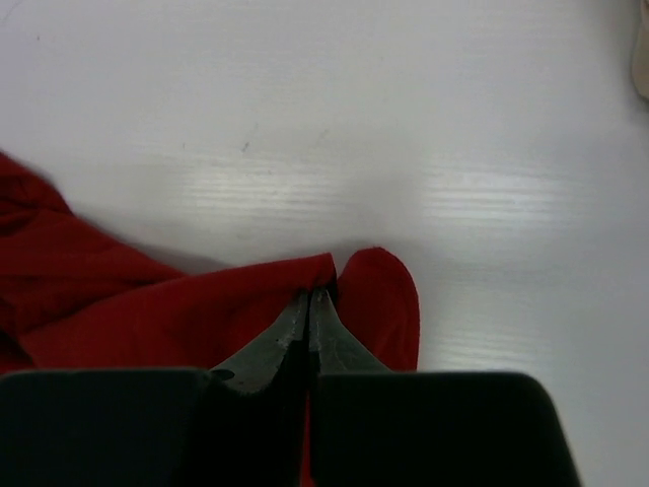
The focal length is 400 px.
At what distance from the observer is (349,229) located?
21.4cm

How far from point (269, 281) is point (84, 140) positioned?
0.148m

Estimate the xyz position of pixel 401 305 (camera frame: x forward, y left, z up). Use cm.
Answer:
(18.9, -3.5, -2.8)

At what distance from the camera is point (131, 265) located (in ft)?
0.695

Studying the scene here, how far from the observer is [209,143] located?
220mm

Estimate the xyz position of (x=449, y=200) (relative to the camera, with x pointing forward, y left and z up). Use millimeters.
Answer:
(204, -63, 23)

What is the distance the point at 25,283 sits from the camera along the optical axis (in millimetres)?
216

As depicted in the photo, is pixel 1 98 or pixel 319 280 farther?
pixel 1 98

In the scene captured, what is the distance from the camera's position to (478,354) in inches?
8.35

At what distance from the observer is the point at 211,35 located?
211 mm

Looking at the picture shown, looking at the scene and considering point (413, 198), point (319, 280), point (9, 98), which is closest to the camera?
point (319, 280)

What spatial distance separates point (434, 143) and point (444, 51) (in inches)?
1.74

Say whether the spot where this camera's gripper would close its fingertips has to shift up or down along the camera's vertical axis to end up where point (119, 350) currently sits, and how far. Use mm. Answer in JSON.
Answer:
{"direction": "down", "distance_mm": 31}

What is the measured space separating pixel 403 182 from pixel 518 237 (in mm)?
64

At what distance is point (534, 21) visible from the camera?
18.6cm

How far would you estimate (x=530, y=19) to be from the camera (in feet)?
0.609

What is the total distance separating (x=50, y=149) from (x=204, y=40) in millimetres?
115

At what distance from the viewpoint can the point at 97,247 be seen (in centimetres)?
22.1

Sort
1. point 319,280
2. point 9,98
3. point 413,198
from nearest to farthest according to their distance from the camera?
point 319,280
point 413,198
point 9,98

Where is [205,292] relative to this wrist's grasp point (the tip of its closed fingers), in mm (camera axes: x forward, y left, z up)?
(38, 51, -2)

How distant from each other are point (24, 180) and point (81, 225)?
0.047 m

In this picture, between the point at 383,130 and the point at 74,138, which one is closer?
the point at 383,130

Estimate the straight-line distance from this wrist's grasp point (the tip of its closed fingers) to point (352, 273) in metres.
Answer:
0.050

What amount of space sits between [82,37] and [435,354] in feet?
0.865

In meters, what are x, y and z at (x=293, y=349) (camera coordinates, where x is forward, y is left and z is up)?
(0.090, 0.007, -0.023)

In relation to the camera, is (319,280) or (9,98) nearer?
(319,280)

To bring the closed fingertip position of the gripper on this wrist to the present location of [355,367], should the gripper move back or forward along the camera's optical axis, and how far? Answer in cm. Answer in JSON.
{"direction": "back", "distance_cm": 7.0}
